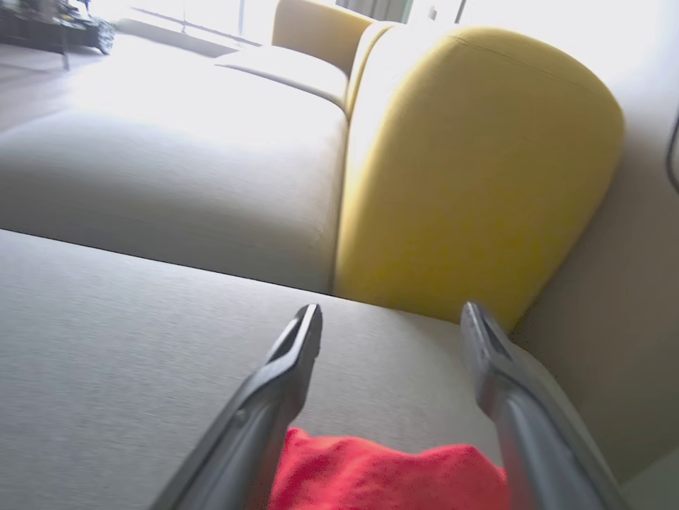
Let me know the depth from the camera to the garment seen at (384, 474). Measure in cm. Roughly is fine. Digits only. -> 18
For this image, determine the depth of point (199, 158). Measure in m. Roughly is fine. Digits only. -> 0.67
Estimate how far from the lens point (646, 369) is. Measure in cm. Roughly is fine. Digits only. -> 32
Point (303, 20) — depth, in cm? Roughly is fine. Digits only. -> 213
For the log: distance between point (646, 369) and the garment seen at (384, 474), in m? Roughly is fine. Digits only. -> 0.32
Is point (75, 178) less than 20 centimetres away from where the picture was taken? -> No.
